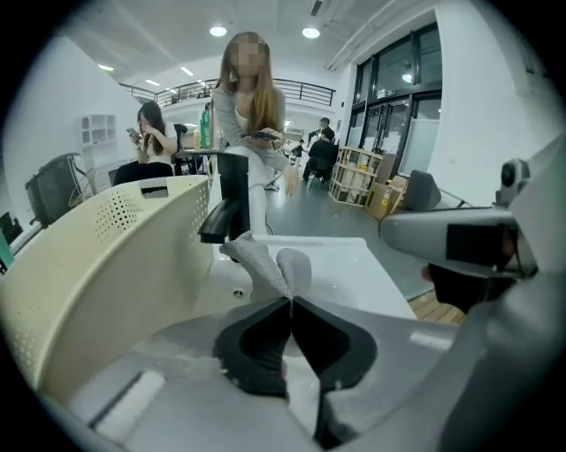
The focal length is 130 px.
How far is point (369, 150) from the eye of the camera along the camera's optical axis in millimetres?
2867

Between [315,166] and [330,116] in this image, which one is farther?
[330,116]

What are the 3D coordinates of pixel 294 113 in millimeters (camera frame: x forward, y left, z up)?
(3972, -311, 4301)

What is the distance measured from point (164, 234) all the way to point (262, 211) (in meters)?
0.506

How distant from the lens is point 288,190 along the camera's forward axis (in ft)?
1.924

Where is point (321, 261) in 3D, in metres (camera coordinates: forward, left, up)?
(0.257, -0.070, -0.063)

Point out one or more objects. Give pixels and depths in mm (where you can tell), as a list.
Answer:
- basket wall (107, 257)
- grey towel (270, 260)
- sink (340, 272): 239 mm

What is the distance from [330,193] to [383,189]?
0.947 m

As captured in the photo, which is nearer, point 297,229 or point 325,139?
point 297,229

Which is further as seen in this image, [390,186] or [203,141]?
[390,186]

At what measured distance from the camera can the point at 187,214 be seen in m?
0.128

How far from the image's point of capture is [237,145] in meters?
0.512

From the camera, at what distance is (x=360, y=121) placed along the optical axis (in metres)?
3.033

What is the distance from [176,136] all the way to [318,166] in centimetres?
216.5

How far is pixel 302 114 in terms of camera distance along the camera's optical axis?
398.3 centimetres

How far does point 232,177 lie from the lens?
15.5cm

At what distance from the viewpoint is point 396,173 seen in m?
2.158

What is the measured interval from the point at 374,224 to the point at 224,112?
188.5 cm
